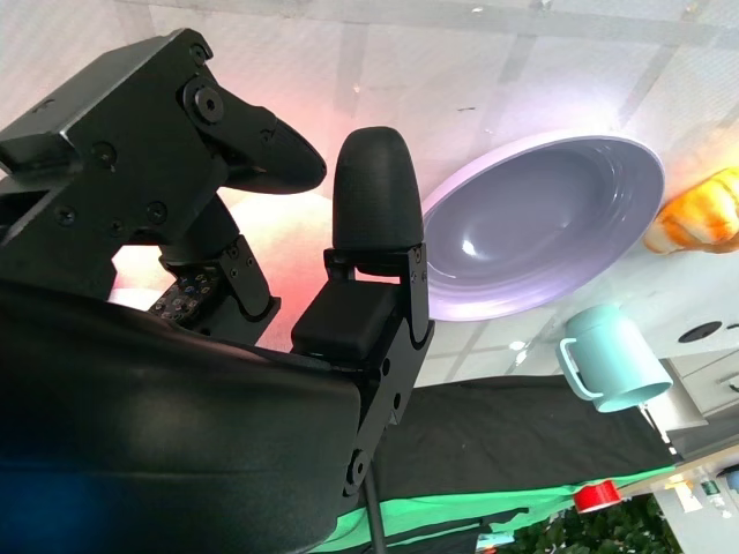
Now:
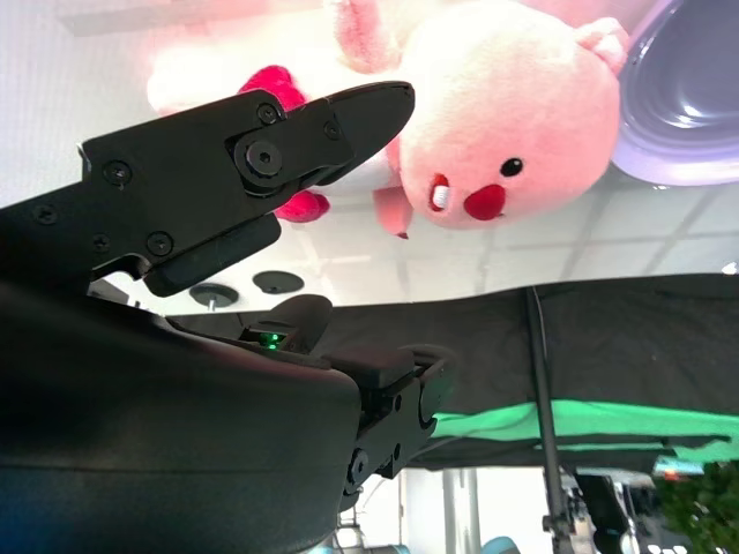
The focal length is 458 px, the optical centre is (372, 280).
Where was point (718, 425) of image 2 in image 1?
[518, 500]
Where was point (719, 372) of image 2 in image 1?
[513, 452]
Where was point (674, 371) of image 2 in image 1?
[480, 456]
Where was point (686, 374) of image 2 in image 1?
[489, 458]
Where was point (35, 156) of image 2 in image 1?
out of view
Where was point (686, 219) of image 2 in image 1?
[471, 339]
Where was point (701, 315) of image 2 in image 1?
[495, 403]
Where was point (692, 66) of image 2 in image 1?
[458, 237]
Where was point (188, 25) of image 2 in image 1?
out of view
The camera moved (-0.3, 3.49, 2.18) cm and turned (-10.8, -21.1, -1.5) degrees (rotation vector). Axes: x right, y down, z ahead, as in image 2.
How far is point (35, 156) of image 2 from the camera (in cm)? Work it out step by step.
Same point in image 1: out of view, so can't triangulate
Estimated depth ≈ 32.3 cm
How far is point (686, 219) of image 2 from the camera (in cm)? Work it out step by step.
Same point in image 1: (471, 339)
Lens distortion: small
Corrected for the turn = (471, 339) rotated by (10.8, 21.1, 1.5) degrees = (671, 259)
Disparity in y = 259 − 219 = 40 px
Pixels from centre = 259 − 280 = -21 px
Depth = (focal length × move down − pixels from centre × move ahead) / disparity = (458 × 3.49 − (-21) × 2.18) / 40 = (1598.42 − (-45.78)) / 40 = 1644.2 / 40 = 41.1 cm
